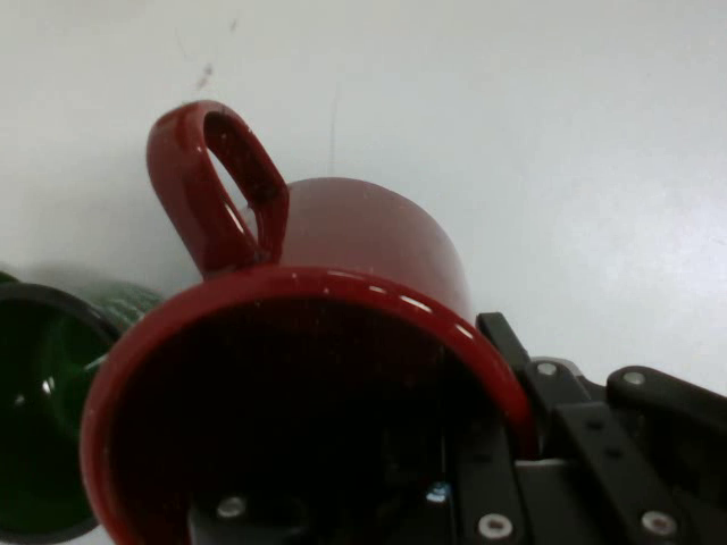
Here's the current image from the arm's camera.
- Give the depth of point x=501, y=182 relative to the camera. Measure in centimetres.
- I'd estimate 30.4 cm.
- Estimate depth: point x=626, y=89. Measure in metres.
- The camera is 0.297 m from point x=626, y=89.
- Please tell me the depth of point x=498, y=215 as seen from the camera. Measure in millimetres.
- 306 mm, roughly.
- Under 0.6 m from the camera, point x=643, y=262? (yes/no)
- yes
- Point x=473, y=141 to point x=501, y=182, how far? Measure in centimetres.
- I'd say 2.2 cm.
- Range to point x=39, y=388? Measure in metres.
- Depth: 0.312 m.
